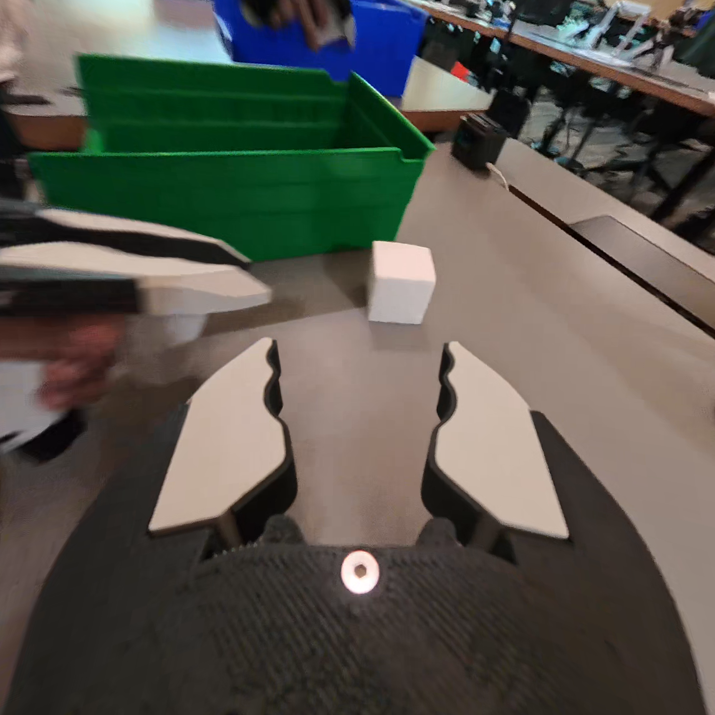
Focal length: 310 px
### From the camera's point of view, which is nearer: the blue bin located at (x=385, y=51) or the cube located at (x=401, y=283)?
the cube

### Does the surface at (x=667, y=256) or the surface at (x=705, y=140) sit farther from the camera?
the surface at (x=705, y=140)

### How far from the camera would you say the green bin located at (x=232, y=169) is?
approx. 224 millimetres

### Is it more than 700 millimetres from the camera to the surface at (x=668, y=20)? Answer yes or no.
yes

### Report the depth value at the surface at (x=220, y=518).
approx. 62 millimetres

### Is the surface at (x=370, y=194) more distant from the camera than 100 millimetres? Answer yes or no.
yes

